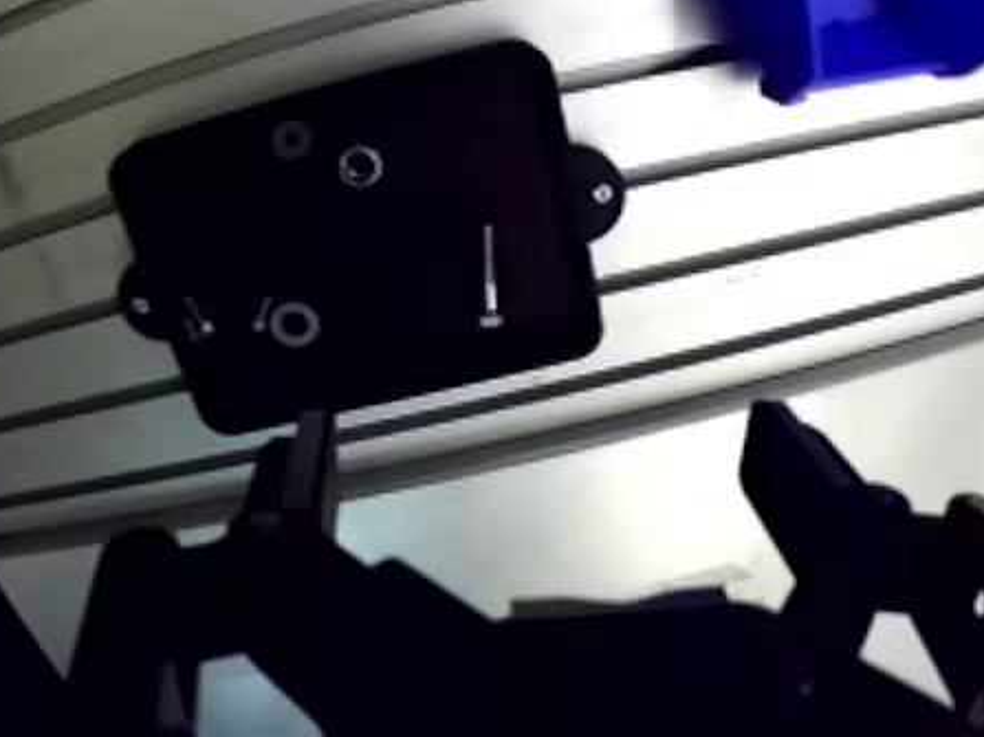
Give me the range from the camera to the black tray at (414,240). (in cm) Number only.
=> 38.1
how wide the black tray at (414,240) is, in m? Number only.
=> 0.150
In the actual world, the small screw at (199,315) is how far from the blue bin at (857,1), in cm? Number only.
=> 34.7
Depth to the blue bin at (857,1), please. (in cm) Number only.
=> 32.8
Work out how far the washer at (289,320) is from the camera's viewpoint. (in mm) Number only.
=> 399
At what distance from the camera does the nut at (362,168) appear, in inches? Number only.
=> 14.4
